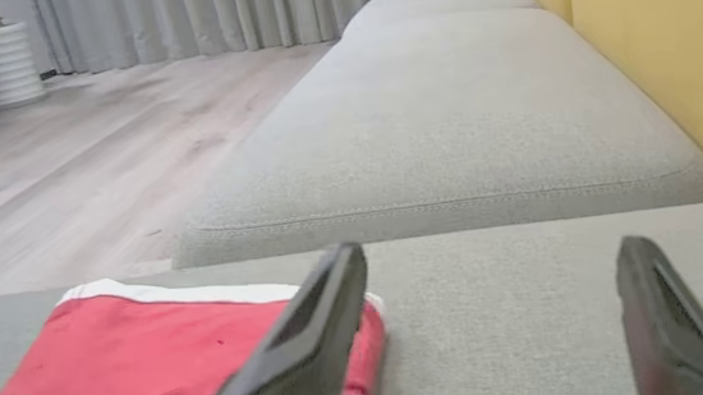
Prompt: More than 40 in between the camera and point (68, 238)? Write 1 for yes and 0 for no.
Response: 1

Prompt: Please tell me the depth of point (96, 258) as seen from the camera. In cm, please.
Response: That's 147.6 cm.

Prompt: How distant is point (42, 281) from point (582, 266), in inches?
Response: Close to 51.3 in.

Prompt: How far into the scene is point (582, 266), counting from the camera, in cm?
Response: That's 36.0 cm.

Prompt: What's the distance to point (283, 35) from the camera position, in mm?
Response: 3742 mm from the camera.

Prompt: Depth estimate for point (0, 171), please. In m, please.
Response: Close to 2.284 m.

